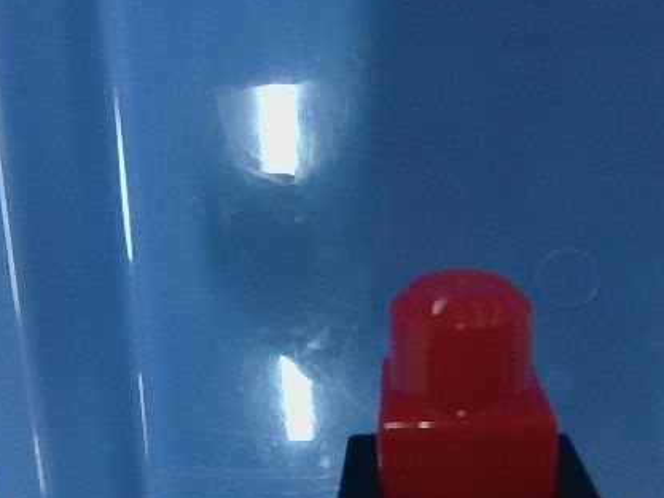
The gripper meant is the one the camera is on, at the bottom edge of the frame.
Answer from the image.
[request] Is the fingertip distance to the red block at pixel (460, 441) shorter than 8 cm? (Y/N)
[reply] Y.
